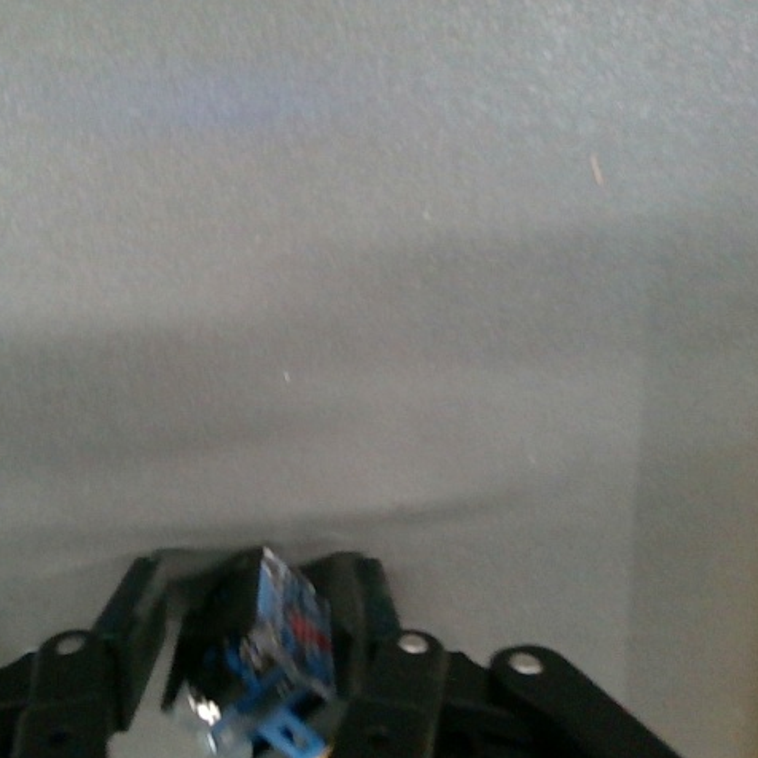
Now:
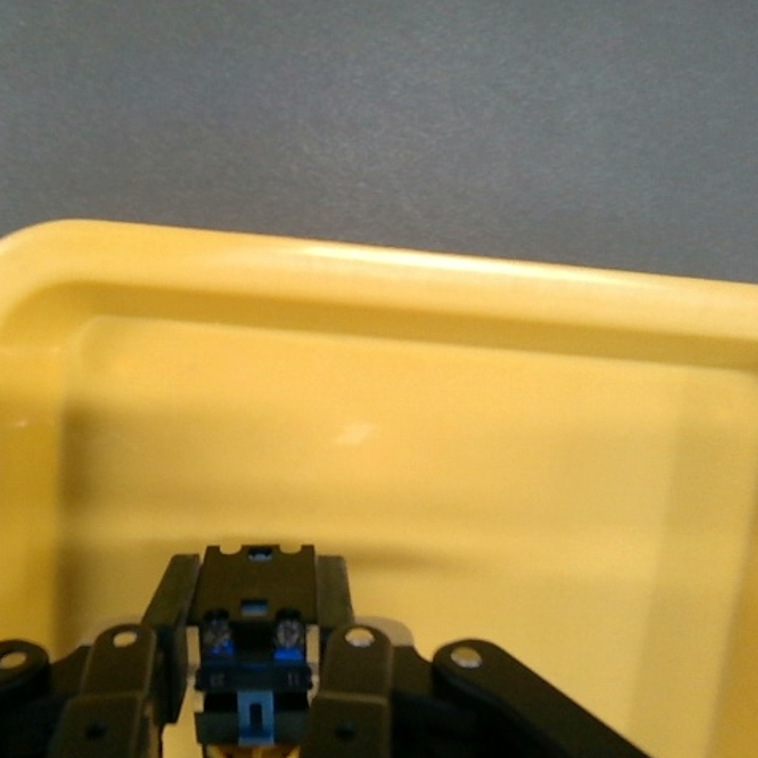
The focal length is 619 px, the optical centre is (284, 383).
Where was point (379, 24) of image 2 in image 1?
out of view
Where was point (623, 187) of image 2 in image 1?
out of view
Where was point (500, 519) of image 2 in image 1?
out of view
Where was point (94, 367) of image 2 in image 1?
out of view
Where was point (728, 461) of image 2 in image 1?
out of view
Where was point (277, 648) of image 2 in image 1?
moved
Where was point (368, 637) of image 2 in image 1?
on the gripper
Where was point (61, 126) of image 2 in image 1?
out of view
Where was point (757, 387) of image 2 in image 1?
out of view
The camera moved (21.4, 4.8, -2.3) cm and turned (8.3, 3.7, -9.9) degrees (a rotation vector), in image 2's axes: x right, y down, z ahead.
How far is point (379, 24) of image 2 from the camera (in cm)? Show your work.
In image 1: out of view, so can't triangulate
Estimated depth ≈ 17.2 cm
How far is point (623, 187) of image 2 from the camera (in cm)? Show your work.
In image 1: out of view, so can't triangulate
Estimated depth ≈ 18.2 cm
